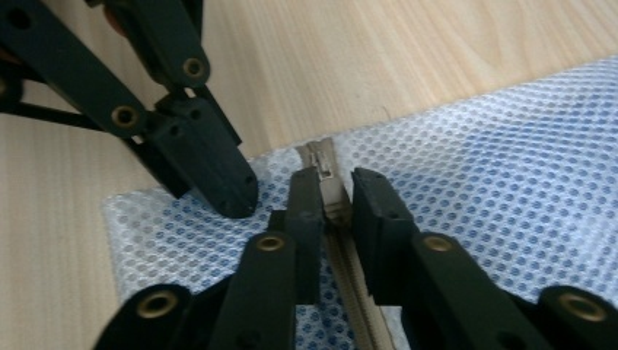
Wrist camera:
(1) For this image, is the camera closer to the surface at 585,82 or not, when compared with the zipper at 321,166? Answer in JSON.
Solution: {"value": false}
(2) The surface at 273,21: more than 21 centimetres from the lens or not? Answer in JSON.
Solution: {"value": false}
